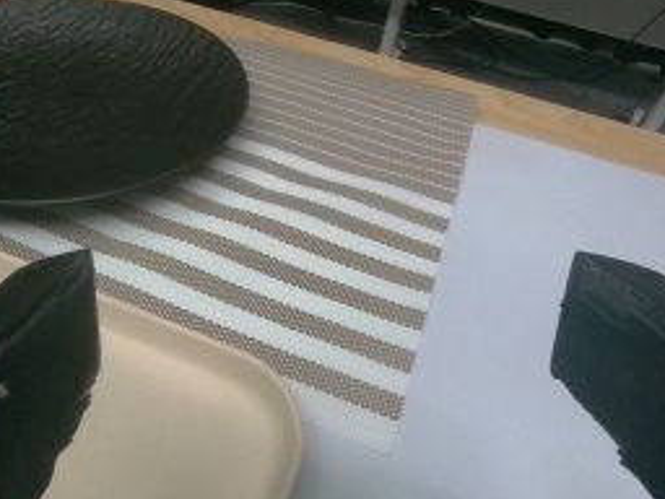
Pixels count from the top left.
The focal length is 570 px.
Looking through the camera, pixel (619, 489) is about 21 cm away.
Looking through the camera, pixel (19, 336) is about 6 cm away.
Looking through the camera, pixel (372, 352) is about 24 cm away.
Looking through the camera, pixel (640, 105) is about 182 cm away.
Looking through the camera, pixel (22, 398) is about 7 cm away.
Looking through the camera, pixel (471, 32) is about 200 cm away.
